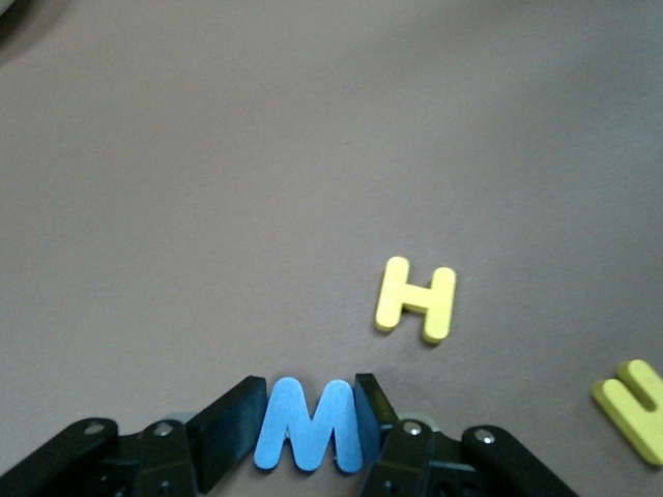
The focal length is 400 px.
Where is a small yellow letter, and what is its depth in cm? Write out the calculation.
Pixel: (433, 300)
Edge pixels: (382, 291), (451, 308)
Apparent size = √((451 - 382)² + (308 - 291)²) = 71 px
True size ≈ 2.9 cm
Distance = focal length · true size / apparent size = 400 · 2.9 / 71 = 16.3 cm
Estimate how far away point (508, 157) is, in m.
0.208
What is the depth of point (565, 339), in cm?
16.8
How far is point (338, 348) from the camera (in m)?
0.165
